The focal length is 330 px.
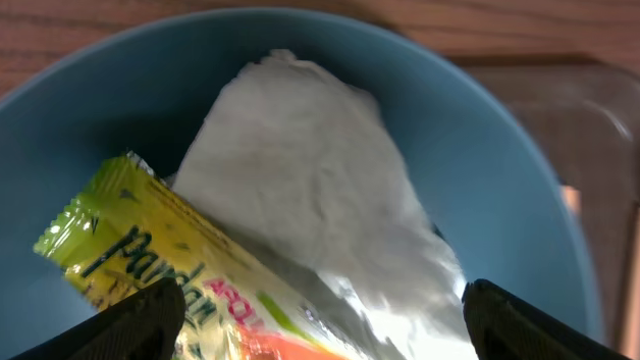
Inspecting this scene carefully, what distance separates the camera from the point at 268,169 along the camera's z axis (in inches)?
4.10

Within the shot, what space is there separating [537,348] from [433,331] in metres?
0.047

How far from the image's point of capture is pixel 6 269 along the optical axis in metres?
0.094

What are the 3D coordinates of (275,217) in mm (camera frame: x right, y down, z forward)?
(-14, 12, 103)

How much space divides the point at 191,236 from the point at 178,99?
1.79 inches

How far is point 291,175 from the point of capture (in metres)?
0.105

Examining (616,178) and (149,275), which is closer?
(149,275)

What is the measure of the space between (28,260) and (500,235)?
0.159m

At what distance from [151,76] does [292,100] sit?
4.3 cm

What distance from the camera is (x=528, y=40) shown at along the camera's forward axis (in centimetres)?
16.3

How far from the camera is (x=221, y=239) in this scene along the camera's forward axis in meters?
0.103

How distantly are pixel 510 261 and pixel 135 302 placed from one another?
0.126m

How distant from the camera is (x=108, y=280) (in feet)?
0.325

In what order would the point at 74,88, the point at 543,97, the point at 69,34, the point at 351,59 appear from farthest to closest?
the point at 543,97, the point at 69,34, the point at 351,59, the point at 74,88

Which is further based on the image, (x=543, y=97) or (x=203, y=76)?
(x=543, y=97)

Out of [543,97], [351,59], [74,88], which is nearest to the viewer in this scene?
[74,88]

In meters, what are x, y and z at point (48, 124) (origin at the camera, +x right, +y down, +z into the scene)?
(-0.072, -0.015, 0.088)

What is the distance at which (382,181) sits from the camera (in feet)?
0.370

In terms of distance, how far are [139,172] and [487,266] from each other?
0.436ft

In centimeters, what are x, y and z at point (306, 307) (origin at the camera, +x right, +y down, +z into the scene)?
(-0.4, 4.1, 10.6)

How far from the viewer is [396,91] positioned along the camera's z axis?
0.373 ft

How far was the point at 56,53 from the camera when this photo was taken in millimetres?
127
